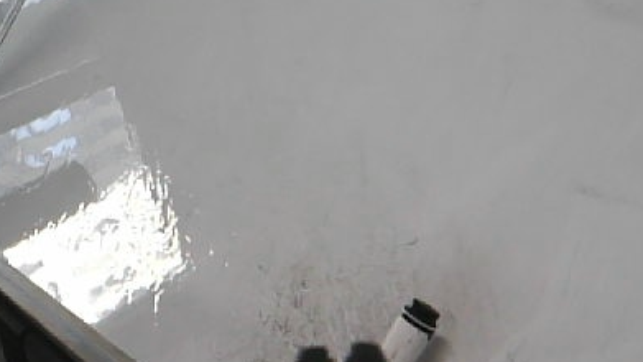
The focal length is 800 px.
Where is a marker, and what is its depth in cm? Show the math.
Pixel: (408, 338)
Endpoints: (389, 326), (425, 350)
Span in pixels = √((425 - 389)² + (350 - 326)²) = 43 px
True span ≈ 1.9 cm
Depth = focal length · true span / span in pixels = 800 · 1.9 / 43 = 35.3 cm
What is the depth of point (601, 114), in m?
0.330
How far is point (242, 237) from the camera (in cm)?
46.3
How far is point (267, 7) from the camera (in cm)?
54.1
